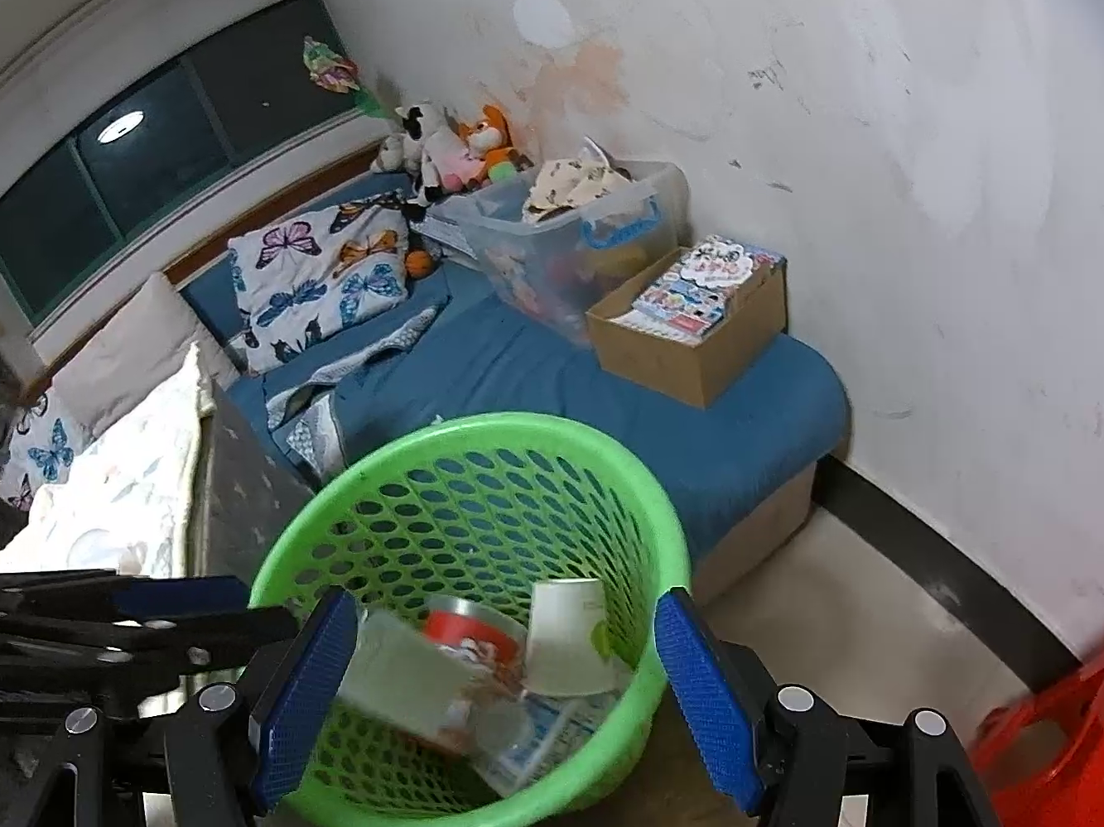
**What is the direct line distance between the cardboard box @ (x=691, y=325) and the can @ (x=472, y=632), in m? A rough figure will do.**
0.54

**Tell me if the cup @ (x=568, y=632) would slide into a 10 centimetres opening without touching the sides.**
Yes.

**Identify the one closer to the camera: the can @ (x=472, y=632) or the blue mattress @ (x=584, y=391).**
can

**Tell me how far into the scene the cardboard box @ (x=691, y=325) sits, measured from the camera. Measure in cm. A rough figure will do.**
68

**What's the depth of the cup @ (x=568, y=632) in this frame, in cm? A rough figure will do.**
35

